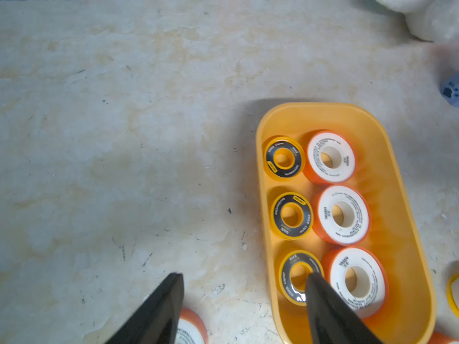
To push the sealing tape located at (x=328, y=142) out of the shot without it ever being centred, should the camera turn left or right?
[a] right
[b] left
[b] left
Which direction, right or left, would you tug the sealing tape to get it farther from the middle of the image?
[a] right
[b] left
[a] right
